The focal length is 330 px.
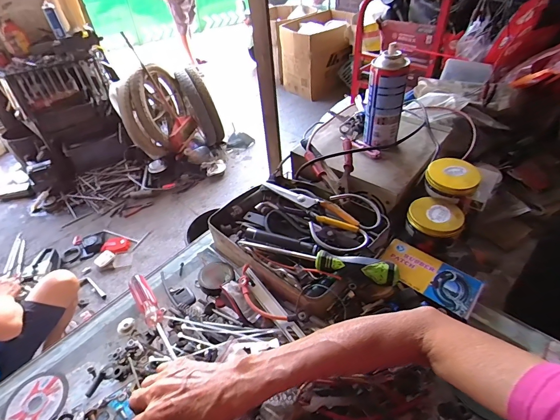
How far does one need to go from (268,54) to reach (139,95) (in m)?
2.014

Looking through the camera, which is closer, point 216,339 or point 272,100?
point 216,339

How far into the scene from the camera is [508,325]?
47.5cm

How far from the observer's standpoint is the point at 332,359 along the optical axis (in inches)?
13.46

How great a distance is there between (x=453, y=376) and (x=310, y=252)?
23.5 centimetres

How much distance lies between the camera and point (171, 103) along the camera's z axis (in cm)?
263.4

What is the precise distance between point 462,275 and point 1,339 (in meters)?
1.385

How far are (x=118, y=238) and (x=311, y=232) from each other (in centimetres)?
183.3

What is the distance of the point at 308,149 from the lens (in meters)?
0.653

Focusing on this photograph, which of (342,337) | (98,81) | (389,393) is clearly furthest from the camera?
(98,81)

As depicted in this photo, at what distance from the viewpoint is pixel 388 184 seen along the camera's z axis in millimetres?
601

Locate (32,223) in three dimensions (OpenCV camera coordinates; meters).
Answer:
(-1.644, 0.087, 2.222)

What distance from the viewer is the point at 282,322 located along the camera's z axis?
17.60 inches

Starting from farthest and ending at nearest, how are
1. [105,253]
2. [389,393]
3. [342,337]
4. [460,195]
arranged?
[105,253] > [460,195] > [389,393] > [342,337]

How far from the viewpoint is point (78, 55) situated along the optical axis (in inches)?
84.56

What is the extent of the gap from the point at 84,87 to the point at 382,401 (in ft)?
8.585

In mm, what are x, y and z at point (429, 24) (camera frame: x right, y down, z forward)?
(501, -620, 1120)

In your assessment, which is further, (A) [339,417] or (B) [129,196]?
(B) [129,196]

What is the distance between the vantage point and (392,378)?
393 mm

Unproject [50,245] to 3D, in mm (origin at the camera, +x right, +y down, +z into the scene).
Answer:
(-1422, 222, 2071)

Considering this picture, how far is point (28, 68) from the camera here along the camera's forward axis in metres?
2.077

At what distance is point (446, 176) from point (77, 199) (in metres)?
2.413

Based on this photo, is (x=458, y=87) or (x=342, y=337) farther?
(x=458, y=87)
